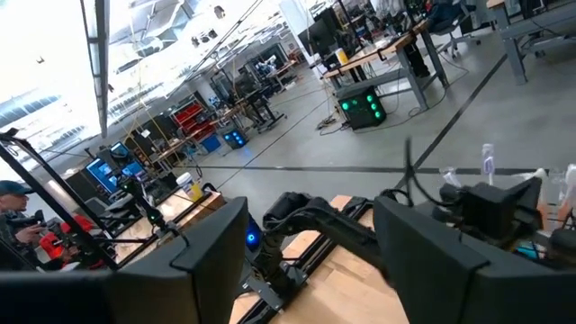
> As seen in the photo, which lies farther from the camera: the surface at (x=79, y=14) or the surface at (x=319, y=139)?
the surface at (x=319, y=139)
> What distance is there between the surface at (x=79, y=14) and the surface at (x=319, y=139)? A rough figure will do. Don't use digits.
eleven feet
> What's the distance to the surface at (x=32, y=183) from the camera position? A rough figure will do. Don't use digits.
five feet
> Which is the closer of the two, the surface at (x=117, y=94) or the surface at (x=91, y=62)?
the surface at (x=91, y=62)
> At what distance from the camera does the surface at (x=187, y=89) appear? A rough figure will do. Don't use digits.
eighteen feet
